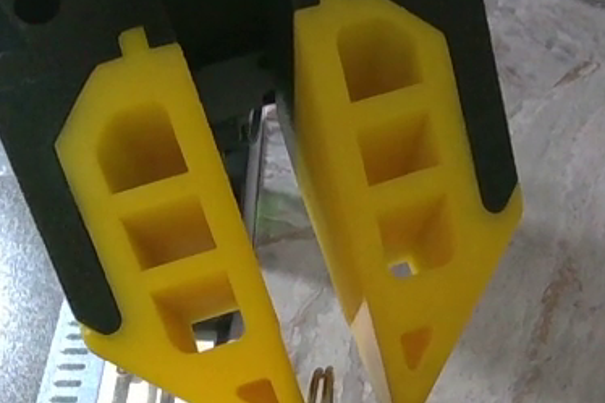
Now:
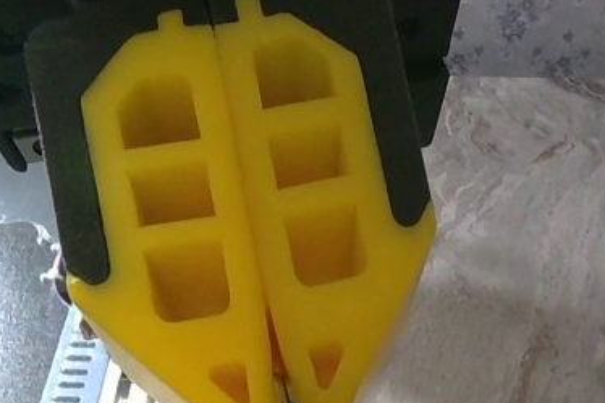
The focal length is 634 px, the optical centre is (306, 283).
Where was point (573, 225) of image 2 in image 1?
[598, 151]
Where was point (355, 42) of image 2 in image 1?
moved
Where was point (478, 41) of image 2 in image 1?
out of view
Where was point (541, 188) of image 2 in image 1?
[563, 113]
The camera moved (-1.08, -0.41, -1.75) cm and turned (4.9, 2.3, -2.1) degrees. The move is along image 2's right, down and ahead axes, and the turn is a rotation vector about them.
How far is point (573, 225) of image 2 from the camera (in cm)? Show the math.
Same point in image 1: (598, 151)
Lens distortion: small
Without the rotation = (598, 151) rotated by (-4.9, -2.3, 2.1) degrees = (568, 218)
Shift in y = 218 - 225 = -7 px, too small to triangulate
Depth by eye: about 51.4 cm
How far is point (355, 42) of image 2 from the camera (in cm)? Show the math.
Same point in image 1: it moved, so can't triangulate
Depth by eye: about 9.1 cm
